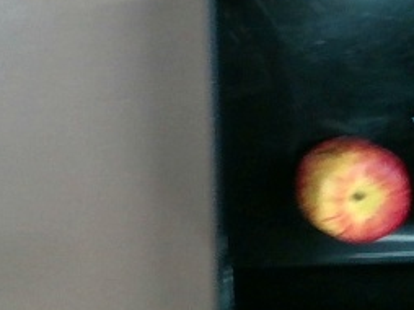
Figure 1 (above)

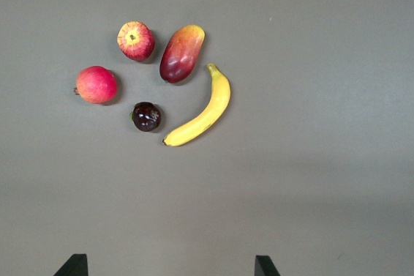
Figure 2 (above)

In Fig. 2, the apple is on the left.
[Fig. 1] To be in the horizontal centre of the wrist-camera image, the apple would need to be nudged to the left.
